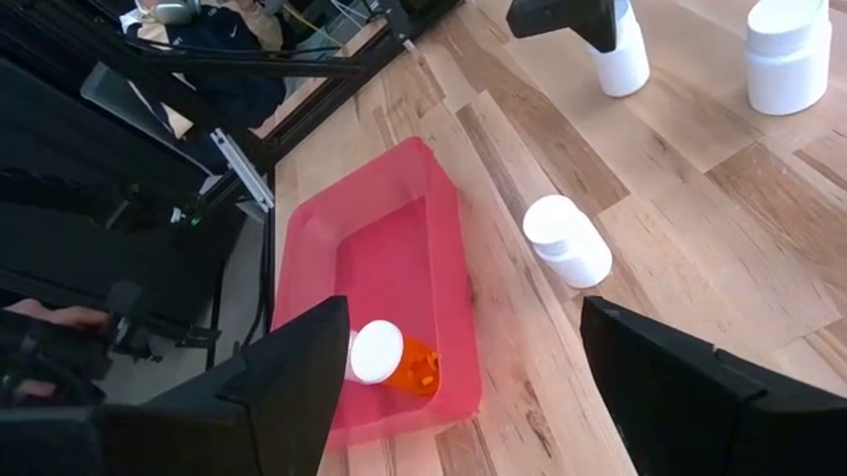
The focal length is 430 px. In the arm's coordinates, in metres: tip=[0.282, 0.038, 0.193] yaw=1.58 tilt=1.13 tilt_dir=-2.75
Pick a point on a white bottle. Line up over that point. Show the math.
White bottle: pixel (560, 230)
Spot straight below the gripper: (675, 443)
Gap right in the picture ≈ -0.015 m
Gap up in the picture ≈ 0.112 m
Picture right, in the arm's axes = (cos(yaw), sin(yaw)) = (cos(1.58), sin(1.58)) = (-0.009, 1.000)
Picture up, in the arm's axes = (-sin(yaw), cos(yaw)) = (-1.000, -0.009)
Move = gap right × picture right + gap up × picture up = -0.015 × (-0.009, 1.000) + 0.112 × (-1.000, -0.009) = (-0.112, -0.016) m
Target = tip + move = (0.282, 0.038) + (-0.112, -0.016) = (0.170, 0.022) m
Distance to move = √((-0.112)² + (-0.016)²) = 0.113 m
Lined up before the move (within 0.02 m)? 0.113 ≥ 0.02, so no
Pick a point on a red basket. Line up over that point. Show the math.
Red basket: pixel (375, 250)
Spot straight below the gripper: (675, 443)
Gap right in the picture ≈ -0.236 m
Gap up in the picture ≈ 0.222 m
Picture right, in the arm's axes = (cos(yaw), sin(yaw)) = (cos(1.58), sin(1.58)) = (-0.009, 1.000)
Picture up, in the arm's axes = (-sin(yaw), cos(yaw)) = (-1.000, -0.009)
Move = gap right × picture right + gap up × picture up = -0.236 × (-0.009, 1.000) + 0.222 × (-1.000, -0.009) = (-0.220, -0.238) m
Target = tip + move = (0.282, 0.038) + (-0.220, -0.238) = (0.062, -0.200) m
Distance to move = √((-0.220)² + (-0.238)²) = 0.324 m
Lined up before the move (within 0.02 m)? 0.324 ≥ 0.02, so no
